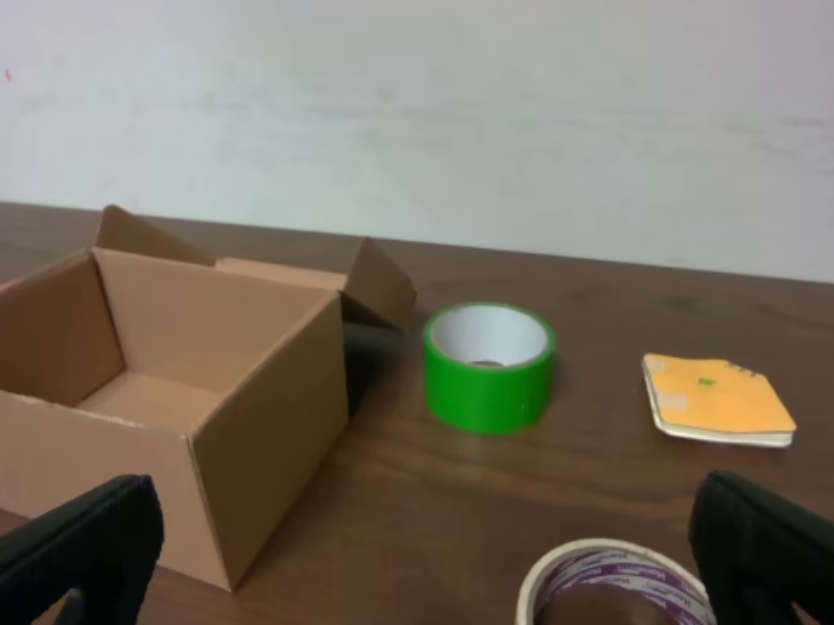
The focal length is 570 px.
What would the camera-frame (x right, y down, z forward) coordinates of the green tape roll be, in meters, if you shifted the origin to the gripper's fingertips?

(0.051, -0.011, 0.326)

the fingertips are the origin. camera axes are x right, y down, z forward. where is the yellow spiral notepad, in meters?

(0.191, 0.027, 0.266)

